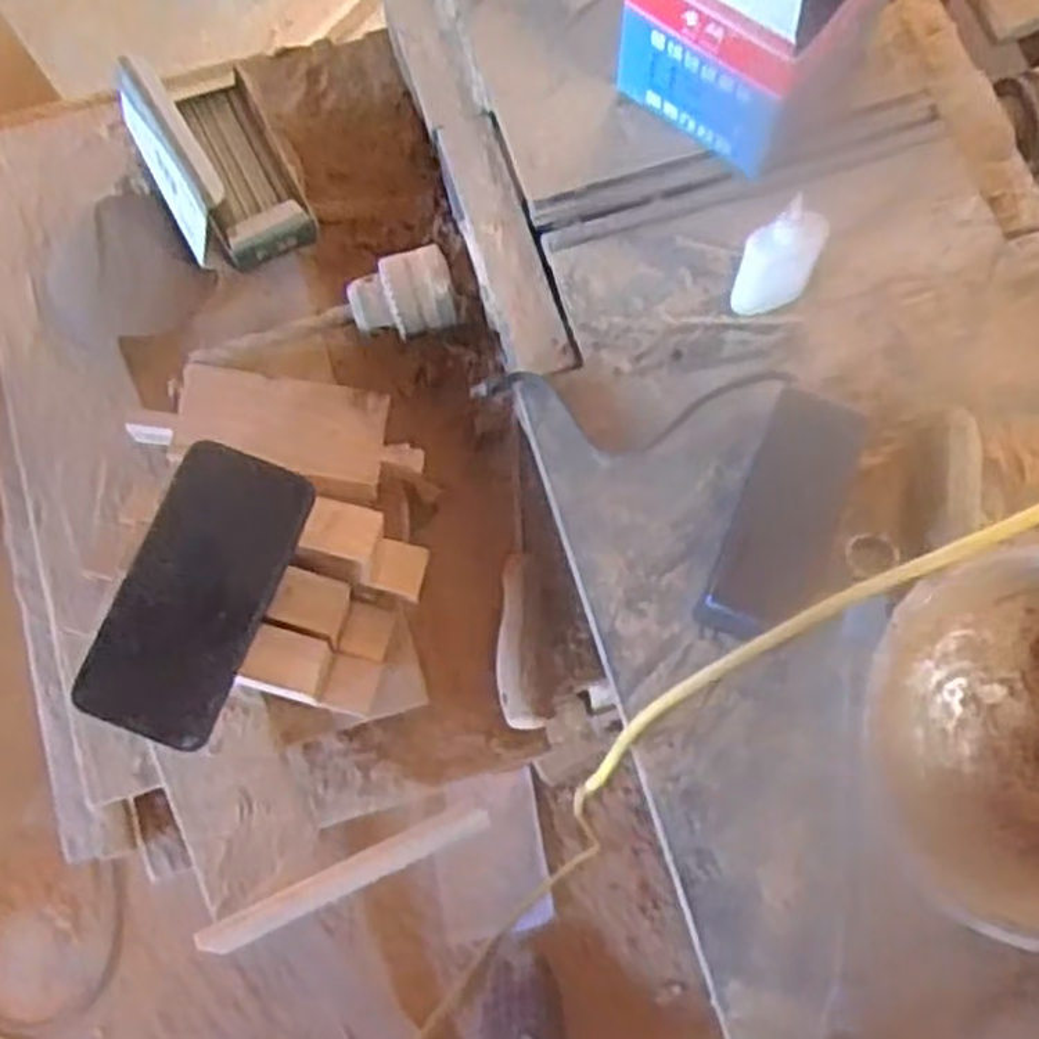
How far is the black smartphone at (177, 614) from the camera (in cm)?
53.6
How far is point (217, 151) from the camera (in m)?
0.609
